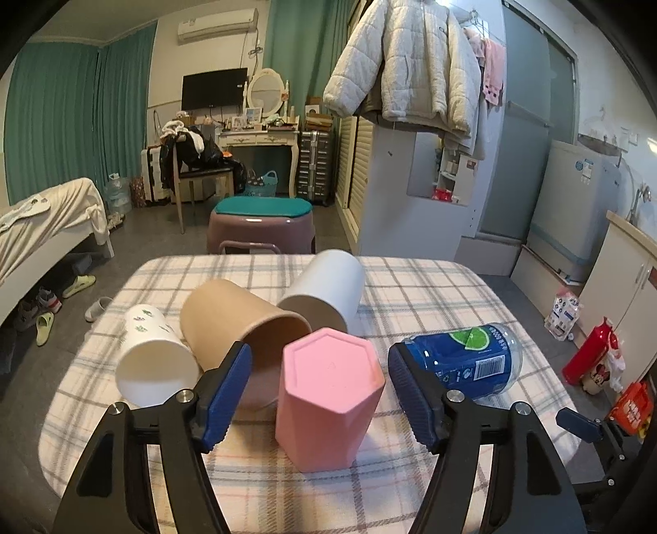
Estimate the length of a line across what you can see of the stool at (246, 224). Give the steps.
True size ≈ 32.6 cm
Opposite edges: (208, 224), (314, 225)
Apparent size = sqrt((314 - 208)^2 + (225 - 224)^2) = 106 px
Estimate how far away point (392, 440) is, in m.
0.17
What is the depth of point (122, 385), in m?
0.14
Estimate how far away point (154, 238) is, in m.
1.61
